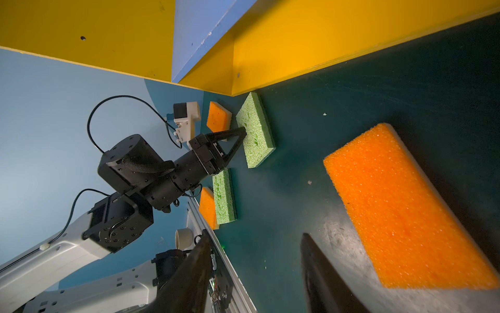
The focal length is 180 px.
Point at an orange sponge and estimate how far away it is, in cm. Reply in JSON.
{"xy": [422, 251], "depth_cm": 13.0}
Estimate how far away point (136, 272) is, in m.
0.371
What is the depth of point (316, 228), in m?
0.227
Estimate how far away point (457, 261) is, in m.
0.116
